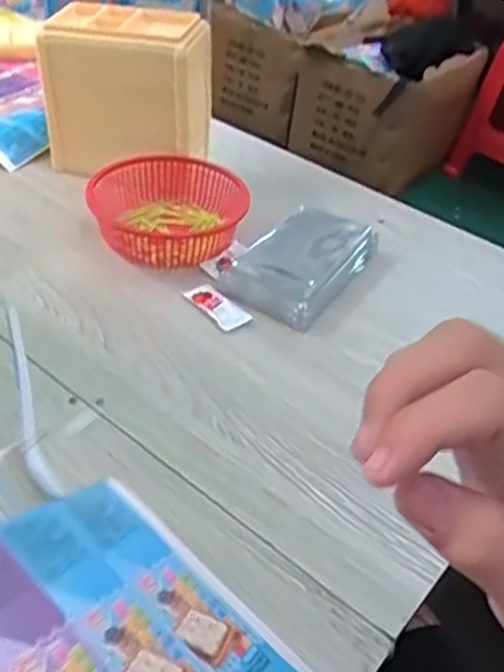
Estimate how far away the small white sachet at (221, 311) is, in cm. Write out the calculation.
Endpoints: (191, 289), (242, 326)
Actual size ≈ 5.0 cm
Size in the image = √((242 − 191)² + (326 − 289)²) = 63 px
Focal length ≈ 720 px
Depth = focal length × actual size / size in the image = 720 × 5.0 / 63 = 57.1 cm
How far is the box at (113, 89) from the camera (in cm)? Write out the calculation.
Endpoints: (42, 88), (211, 88)
Actual size ≈ 16.6 cm
Size in the image = 211 − 42 = 169 px
Depth = focal length × actual size / size in the image = 720 × 16.6 / 169 = 70.7 cm
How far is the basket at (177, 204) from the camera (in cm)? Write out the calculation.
Endpoints: (86, 204), (250, 204)
Actual size ≈ 14.9 cm
Size in the image = 250 − 86 = 164 px
Depth = focal length × actual size / size in the image = 720 × 14.9 / 164 = 65.4 cm
